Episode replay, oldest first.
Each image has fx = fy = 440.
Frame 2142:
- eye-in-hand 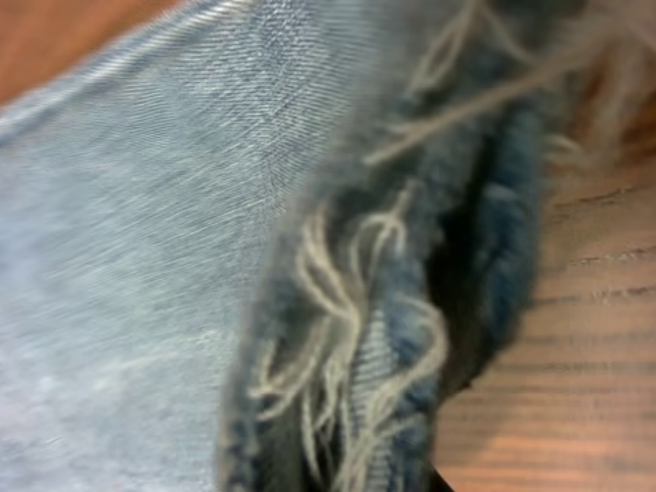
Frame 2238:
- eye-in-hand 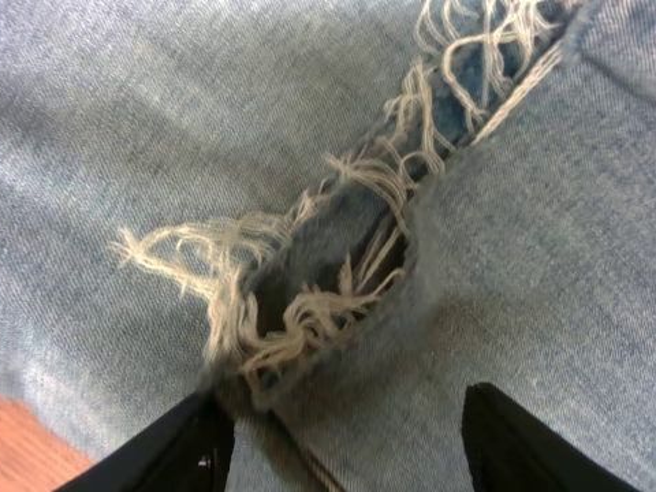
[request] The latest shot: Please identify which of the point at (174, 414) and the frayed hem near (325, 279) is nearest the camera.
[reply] the point at (174, 414)
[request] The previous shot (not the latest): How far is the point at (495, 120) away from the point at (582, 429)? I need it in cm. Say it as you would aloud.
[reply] nine centimetres
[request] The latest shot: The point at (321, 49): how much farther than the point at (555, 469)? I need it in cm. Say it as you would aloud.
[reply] six centimetres
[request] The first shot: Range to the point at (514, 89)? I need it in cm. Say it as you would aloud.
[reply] eight centimetres
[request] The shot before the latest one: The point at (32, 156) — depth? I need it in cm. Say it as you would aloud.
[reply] fifteen centimetres
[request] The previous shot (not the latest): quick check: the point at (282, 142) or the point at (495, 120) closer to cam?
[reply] the point at (495, 120)
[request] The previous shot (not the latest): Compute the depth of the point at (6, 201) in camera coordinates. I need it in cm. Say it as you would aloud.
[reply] seventeen centimetres
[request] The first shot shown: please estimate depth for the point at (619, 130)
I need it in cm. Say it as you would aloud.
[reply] seven centimetres
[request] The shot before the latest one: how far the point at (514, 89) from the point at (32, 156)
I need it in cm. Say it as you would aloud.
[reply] fifteen centimetres
